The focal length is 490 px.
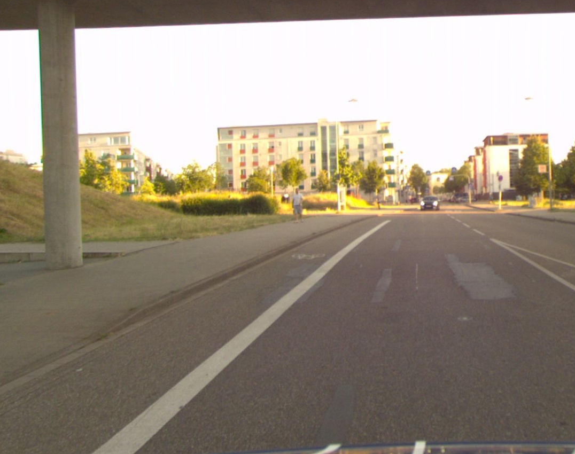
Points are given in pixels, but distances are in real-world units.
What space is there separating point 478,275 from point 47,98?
9.10 metres

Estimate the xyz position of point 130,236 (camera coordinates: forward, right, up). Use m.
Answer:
(19.88, -5.23, -0.27)

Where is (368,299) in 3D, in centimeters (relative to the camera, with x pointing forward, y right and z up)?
(767, 133, -114)

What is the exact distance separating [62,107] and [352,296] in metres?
7.12

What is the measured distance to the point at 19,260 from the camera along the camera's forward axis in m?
13.5

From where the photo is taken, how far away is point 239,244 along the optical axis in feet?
51.4

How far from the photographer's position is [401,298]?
7.45 metres

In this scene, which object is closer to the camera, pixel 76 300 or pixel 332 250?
pixel 76 300

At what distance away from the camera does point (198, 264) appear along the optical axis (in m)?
11.8

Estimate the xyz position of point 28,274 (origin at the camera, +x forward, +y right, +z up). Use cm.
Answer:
(1197, -500, -93)

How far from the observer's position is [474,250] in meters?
12.5

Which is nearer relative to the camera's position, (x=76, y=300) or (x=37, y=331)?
(x=37, y=331)

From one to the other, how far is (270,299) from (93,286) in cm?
335

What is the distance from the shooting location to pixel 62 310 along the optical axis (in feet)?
26.1

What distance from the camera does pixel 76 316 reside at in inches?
296

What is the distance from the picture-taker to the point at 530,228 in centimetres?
1930

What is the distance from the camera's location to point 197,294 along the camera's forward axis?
8.54 meters

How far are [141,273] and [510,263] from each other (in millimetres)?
7683

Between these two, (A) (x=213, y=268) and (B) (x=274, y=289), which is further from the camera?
(A) (x=213, y=268)

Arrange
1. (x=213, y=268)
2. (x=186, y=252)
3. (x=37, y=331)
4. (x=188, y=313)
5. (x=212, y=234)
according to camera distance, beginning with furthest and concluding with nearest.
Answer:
(x=212, y=234) → (x=186, y=252) → (x=213, y=268) → (x=188, y=313) → (x=37, y=331)

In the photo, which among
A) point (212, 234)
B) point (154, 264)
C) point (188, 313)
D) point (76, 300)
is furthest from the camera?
point (212, 234)

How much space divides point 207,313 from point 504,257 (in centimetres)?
725

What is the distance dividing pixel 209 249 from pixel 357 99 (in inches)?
993
